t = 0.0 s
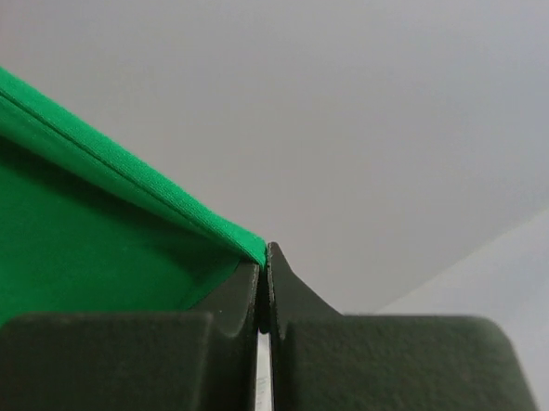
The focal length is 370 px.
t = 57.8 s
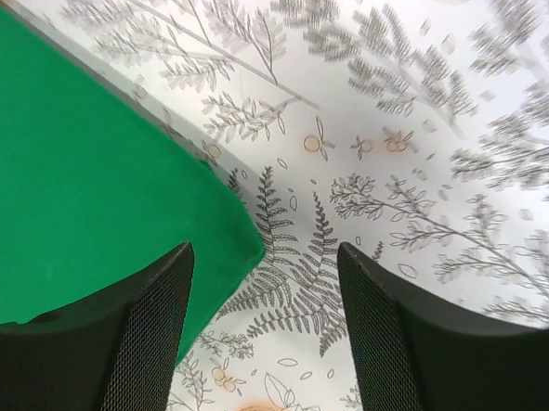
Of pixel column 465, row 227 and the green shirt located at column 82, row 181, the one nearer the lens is pixel column 465, row 227.
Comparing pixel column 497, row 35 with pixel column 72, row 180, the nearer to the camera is pixel column 497, row 35.
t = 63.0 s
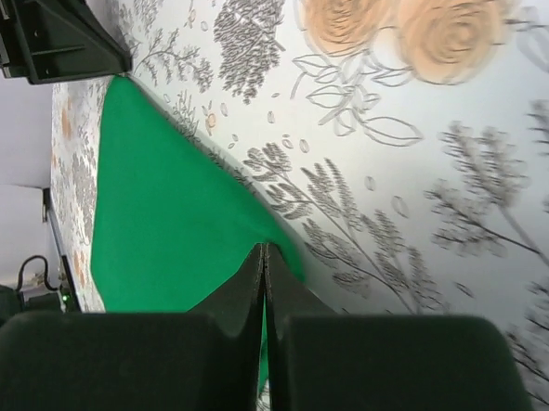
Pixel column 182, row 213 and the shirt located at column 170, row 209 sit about 0.014 metres from each other.
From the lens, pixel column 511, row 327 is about 0.092 metres away.
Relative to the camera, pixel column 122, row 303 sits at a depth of 0.289 metres.
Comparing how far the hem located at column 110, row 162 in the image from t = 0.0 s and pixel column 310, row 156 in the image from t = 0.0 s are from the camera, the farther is pixel column 310, row 156 in the image from t = 0.0 s.
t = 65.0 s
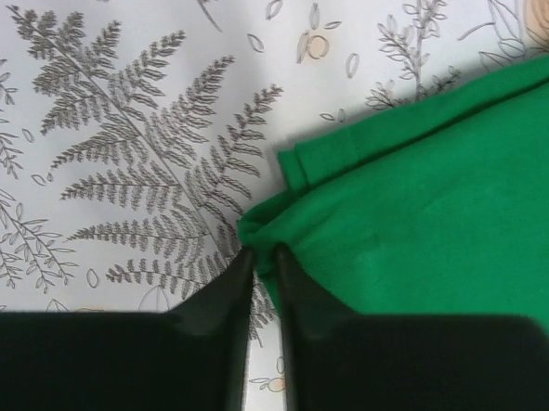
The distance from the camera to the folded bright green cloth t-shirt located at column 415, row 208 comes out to 0.136 metres.
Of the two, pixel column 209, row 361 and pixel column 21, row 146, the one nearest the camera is pixel column 209, row 361.
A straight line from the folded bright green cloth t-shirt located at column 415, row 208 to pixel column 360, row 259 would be 0.028 metres long.
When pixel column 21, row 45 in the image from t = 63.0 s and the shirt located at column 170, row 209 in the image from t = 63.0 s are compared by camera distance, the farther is pixel column 21, row 45 in the image from t = 63.0 s.
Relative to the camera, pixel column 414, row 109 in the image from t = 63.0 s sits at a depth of 0.108 metres.
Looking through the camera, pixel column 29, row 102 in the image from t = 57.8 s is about 0.209 metres away.
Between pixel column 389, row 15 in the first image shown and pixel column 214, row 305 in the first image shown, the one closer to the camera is pixel column 214, row 305 in the first image shown.
